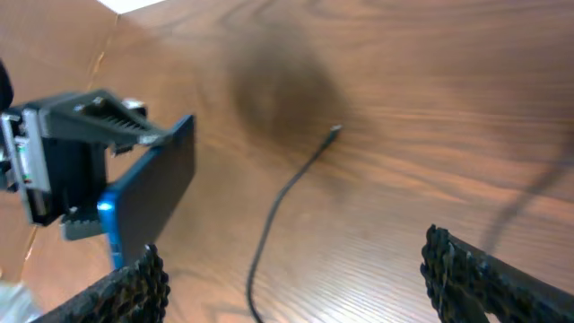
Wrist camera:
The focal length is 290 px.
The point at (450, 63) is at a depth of 300 millimetres.
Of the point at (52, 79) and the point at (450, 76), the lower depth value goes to the point at (450, 76).
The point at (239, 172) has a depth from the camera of 428 millimetres.
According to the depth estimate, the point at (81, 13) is 807 millimetres from the camera.
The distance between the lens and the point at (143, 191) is 197 millimetres.
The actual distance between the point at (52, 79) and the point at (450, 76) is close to 956 millimetres.
